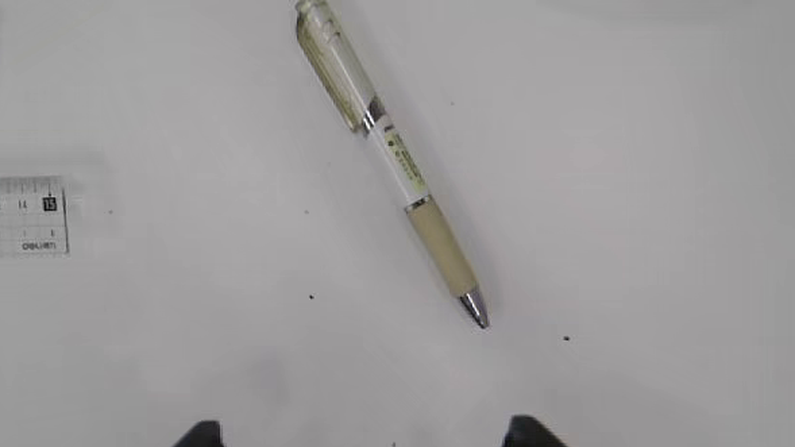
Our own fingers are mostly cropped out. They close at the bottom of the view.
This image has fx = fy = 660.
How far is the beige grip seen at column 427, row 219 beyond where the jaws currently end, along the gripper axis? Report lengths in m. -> 0.134 metres more.
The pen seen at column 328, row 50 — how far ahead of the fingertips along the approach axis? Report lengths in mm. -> About 153 millimetres, forward only.
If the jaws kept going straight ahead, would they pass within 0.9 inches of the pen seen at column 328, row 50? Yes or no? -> No
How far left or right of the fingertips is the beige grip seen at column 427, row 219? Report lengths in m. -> Something like 0.027 metres right.
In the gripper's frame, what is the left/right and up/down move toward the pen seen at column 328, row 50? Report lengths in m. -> You'd move 0.008 metres left and 0.056 metres up.
